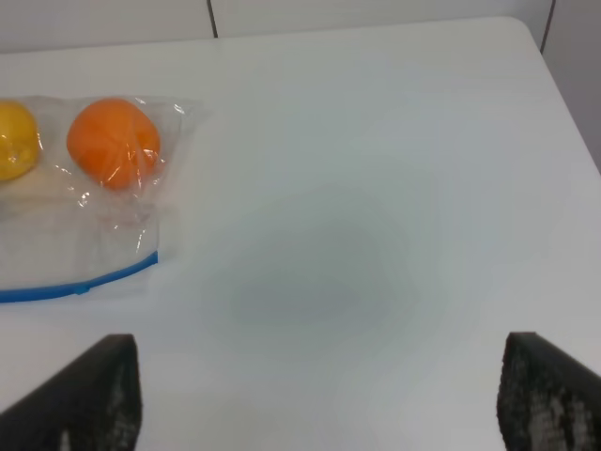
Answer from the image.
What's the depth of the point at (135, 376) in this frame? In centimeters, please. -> Estimated at 11.8 centimeters.
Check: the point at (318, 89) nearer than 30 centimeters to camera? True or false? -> false
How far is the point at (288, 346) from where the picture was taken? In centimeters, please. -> 39.4 centimeters, roughly.
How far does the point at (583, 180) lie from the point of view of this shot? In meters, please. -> Estimated at 0.477 meters.
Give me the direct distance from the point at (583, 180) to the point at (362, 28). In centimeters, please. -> Estimated: 32.3 centimeters.
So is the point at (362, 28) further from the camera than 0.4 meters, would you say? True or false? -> true
